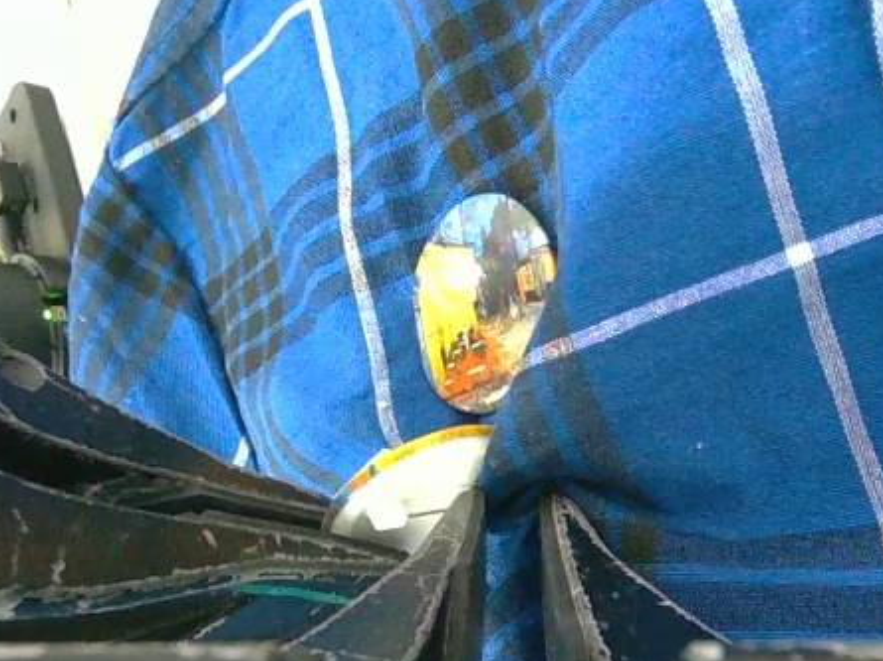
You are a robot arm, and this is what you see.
From the tips of the fingers, how far is it to the cloth at column 840, row 380?

Around 6 centimetres, I'd say.

how far is the hand from the shiny round badge at column 489, row 263 at the finger tips

approx 5 centimetres

